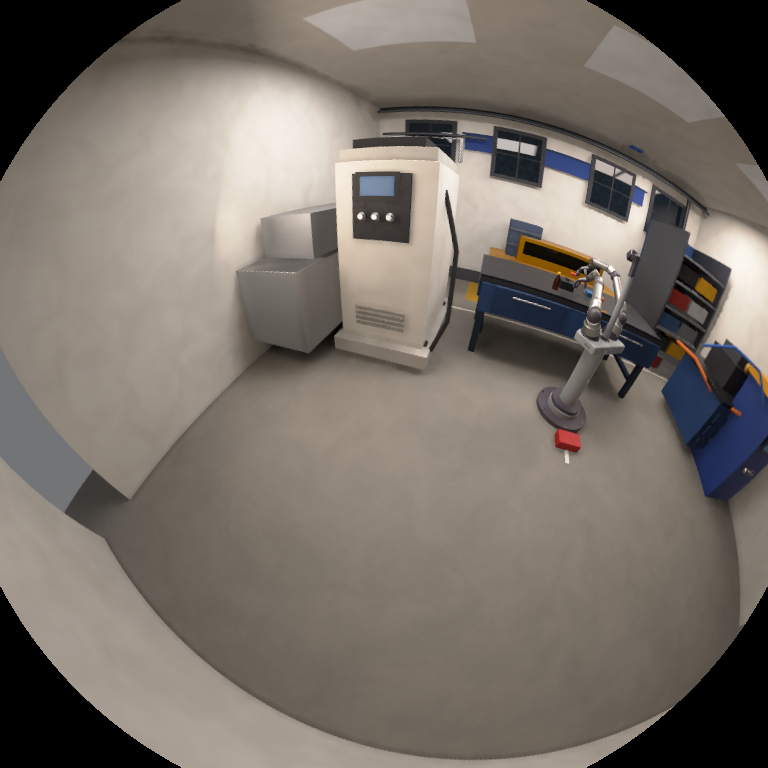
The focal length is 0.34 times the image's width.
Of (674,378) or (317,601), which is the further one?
(674,378)

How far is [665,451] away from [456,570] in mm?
2656

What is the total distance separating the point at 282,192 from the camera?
1.97 m

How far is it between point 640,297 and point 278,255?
16.487ft

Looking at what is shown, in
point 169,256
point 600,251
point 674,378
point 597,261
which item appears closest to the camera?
point 169,256

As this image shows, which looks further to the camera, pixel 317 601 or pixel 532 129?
pixel 532 129

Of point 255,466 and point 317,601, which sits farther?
point 255,466

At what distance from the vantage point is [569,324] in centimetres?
192.6

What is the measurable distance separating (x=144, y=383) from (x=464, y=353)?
2873 millimetres

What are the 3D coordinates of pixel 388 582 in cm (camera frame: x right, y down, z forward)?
(2.4, 105.2, 110.9)

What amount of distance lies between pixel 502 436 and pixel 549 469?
0.46 meters

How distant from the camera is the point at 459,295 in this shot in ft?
12.30

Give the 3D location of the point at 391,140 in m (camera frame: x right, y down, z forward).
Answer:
(0.054, -1.754, 1.305)

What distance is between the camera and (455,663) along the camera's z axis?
0.73 m

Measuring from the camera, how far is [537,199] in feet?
9.49

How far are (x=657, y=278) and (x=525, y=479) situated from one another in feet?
12.21

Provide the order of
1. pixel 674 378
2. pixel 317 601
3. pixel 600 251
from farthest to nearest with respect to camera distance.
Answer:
pixel 600 251 → pixel 674 378 → pixel 317 601

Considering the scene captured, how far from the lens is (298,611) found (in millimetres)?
948

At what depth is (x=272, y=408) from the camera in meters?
2.00

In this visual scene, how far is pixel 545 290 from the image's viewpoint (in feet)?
6.39

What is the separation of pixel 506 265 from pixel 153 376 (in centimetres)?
340.5

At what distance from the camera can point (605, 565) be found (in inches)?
38.63

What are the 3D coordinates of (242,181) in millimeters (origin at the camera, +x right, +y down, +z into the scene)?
(-1189, -1701, 1502)
